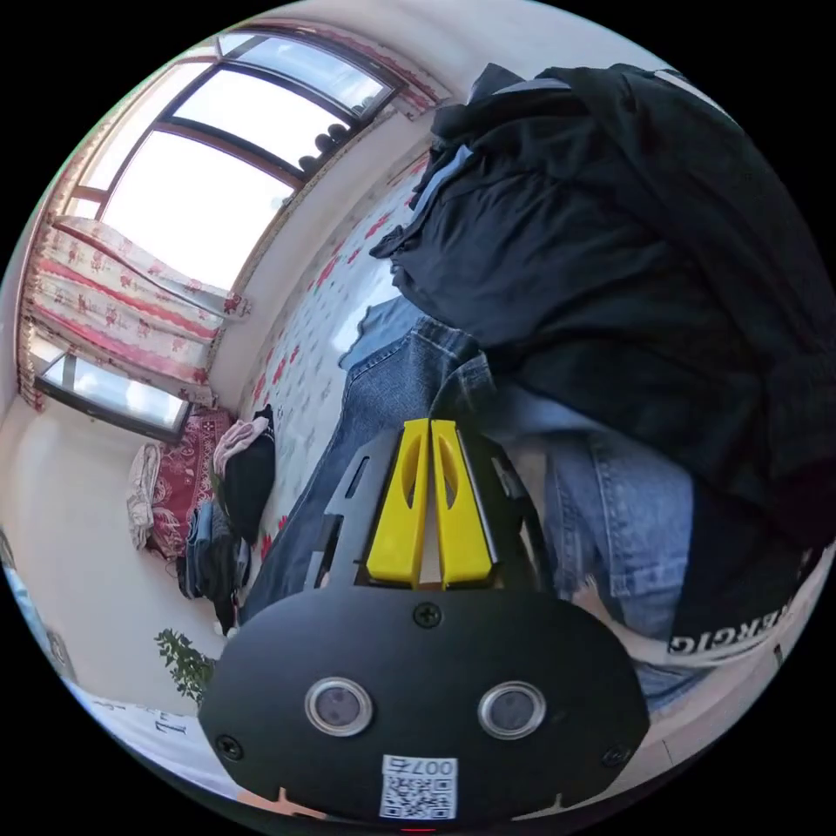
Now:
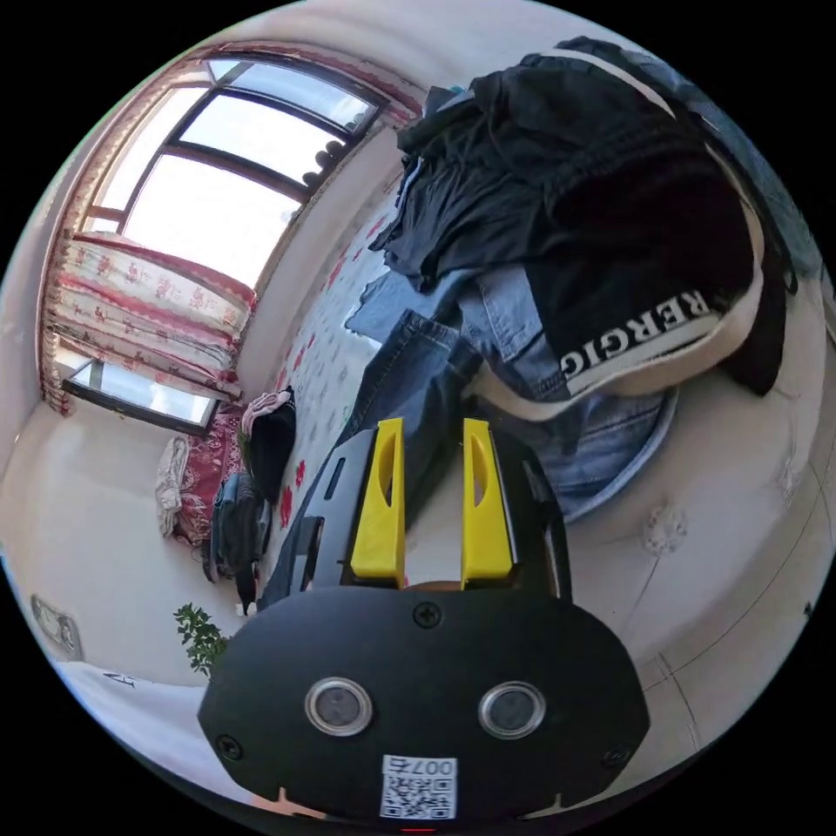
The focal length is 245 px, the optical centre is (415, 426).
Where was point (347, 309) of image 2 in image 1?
[338, 326]
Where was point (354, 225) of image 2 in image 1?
[352, 218]
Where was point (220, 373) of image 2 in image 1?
[195, 373]
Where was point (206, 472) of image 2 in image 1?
[179, 484]
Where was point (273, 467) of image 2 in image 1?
[249, 502]
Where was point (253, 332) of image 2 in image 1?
[232, 331]
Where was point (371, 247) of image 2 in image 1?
[373, 253]
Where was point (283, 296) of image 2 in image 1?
[266, 292]
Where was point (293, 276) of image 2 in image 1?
[278, 270]
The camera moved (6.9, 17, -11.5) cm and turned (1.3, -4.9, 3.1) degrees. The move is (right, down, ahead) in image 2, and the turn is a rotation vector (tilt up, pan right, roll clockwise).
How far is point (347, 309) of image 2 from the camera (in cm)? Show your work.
Match in image 1: (338, 326)
Lens distortion: too large to triangulate
Depth ≈ 83.6 cm
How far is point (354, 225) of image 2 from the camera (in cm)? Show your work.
Match in image 1: (352, 218)
Lens distortion: too large to triangulate
Depth ≈ 147.7 cm
